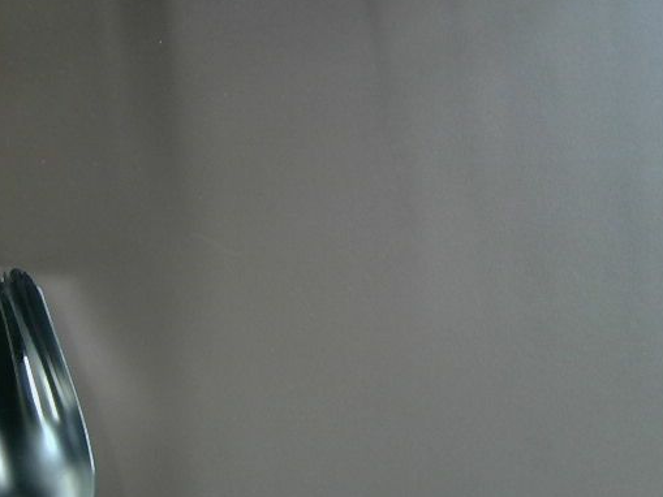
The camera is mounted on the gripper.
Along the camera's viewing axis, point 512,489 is 32 cm out.
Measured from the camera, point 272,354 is 30 cm away.
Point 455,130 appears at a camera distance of 31 cm.
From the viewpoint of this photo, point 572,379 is 32 cm away.
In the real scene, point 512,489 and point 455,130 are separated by 19 cm, point to point.
